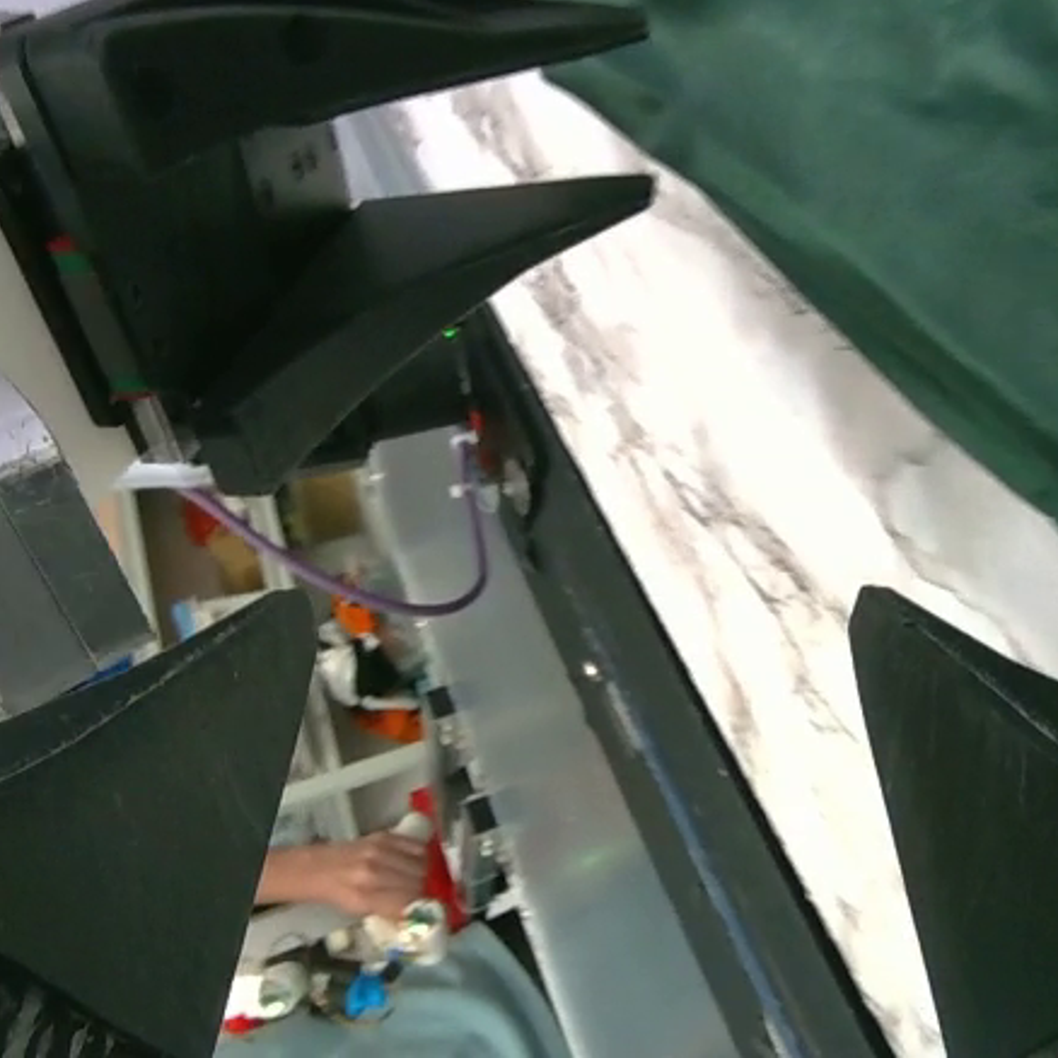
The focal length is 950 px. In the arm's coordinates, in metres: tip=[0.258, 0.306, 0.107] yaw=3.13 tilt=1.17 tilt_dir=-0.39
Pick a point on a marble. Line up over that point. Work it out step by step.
Marble: at (764, 479)
Where the gripper would land: (1011, 482)
Error right in the picture ≈ -0.088 m
Error up in the picture ≈ -0.046 m
Picture right, in the arm's axes = (cos(yaw), sin(yaw)) = (cos(3.13), sin(3.13)) = (-1.000, 0.012)
Picture up, in the arm's axes = (-sin(yaw), cos(yaw)) = (-0.012, -1.000)
Move = error right × picture right + error up × picture up = -0.088 × (-1.000, 0.012) + (-0.046) × (-0.012, -1.000) = (0.089, 0.045) m
Target = tip + move = (0.258, 0.306) + (0.089, 0.045) = (0.347, 0.351) m
Distance to move = √(0.089² + 0.045²) = 0.100 m
Already lined up (within 0.02 m)? 0.100 ≥ 0.02, so no
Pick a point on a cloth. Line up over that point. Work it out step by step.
Cloth: at (1054, 146)
Where the gripper would land: (1011, 482)
Error right in the picture ≈ -0.007 m, ignoring height (the point only appears right of the landing spot because of the viewpoint)
Error up in the picture ≈ 0.061 m
Picture right, in the arm's axes = (cos(yaw), sin(yaw)) = (cos(3.13), sin(3.13)) = (-1.000, 0.012)
Picture up, in the arm's axes = (-sin(yaw), cos(yaw)) = (-0.012, -1.000)
Move = error right × picture right + error up × picture up = -0.007 × (-1.000, 0.012) + 0.061 × (-0.012, -1.000) = (0.006, -0.061) m
Target = tip + move = (0.258, 0.306) + (0.006, -0.061) = (0.264, 0.245) m
Distance to move = √(0.006² + (-0.061)²) = 0.061 m
Already lined up (within 0.02 m)? 0.061 ≥ 0.02, so no
